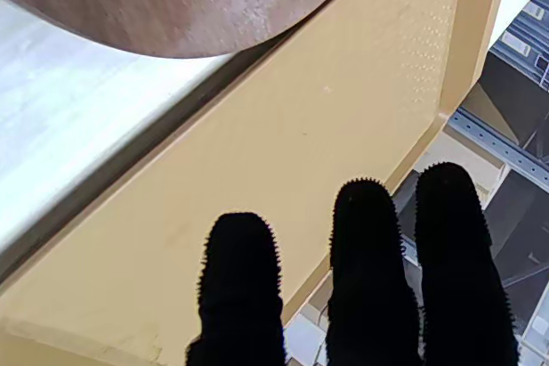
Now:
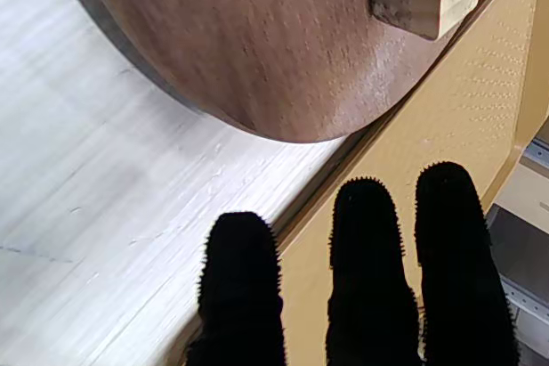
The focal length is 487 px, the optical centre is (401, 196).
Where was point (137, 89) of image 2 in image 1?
out of view
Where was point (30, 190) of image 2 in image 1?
out of view
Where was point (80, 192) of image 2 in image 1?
out of view
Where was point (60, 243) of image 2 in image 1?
out of view
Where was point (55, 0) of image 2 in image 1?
out of view
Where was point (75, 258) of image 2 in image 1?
out of view
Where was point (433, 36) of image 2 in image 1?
out of view
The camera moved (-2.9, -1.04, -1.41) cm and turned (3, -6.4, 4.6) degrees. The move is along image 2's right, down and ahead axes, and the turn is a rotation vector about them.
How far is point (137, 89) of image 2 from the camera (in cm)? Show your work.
Match in image 1: out of view, so can't triangulate
Estimated depth ~ 12.5 cm
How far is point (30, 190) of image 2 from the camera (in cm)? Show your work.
Match in image 1: out of view, so can't triangulate
Estimated depth ~ 11.2 cm
